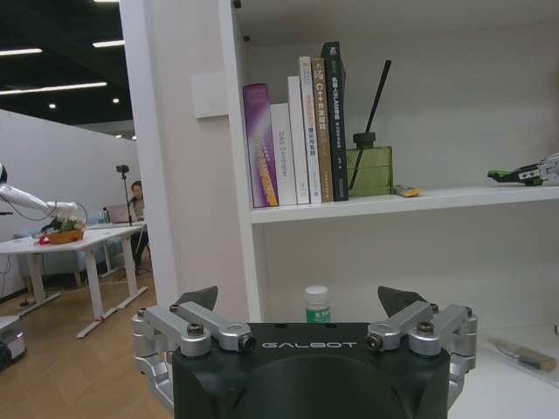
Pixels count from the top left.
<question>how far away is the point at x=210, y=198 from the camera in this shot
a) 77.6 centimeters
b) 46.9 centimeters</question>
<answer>a) 77.6 centimeters</answer>
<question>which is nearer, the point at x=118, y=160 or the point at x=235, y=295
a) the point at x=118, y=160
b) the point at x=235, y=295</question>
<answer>b) the point at x=235, y=295</answer>
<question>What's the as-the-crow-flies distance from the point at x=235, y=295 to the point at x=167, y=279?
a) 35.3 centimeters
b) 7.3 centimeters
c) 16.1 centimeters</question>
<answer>c) 16.1 centimeters</answer>
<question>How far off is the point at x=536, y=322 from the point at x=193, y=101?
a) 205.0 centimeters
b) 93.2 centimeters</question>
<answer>b) 93.2 centimeters</answer>
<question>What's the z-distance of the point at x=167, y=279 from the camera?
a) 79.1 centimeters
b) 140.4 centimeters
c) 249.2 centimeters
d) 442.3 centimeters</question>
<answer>a) 79.1 centimeters</answer>
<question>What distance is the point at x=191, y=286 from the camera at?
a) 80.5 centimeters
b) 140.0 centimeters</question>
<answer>a) 80.5 centimeters</answer>
